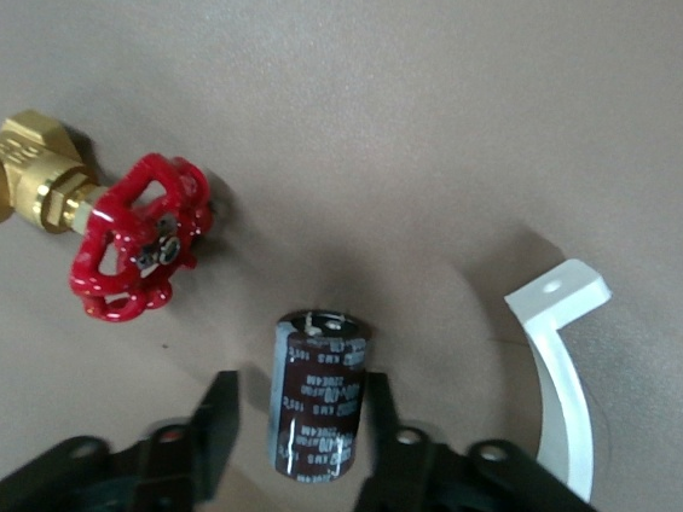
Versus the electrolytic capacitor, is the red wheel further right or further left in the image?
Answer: Left
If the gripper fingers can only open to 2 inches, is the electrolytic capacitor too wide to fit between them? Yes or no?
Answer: No
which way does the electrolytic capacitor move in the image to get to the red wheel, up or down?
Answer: Up
